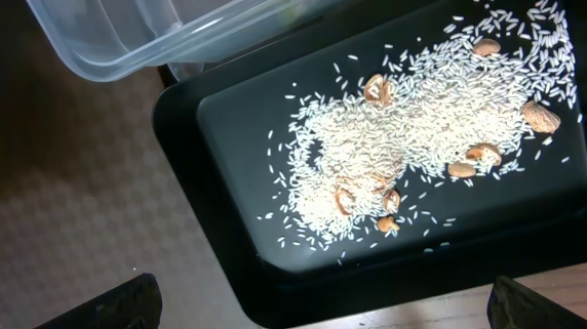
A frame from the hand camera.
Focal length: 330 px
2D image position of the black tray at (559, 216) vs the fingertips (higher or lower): Higher.
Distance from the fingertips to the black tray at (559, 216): 22.2 centimetres.
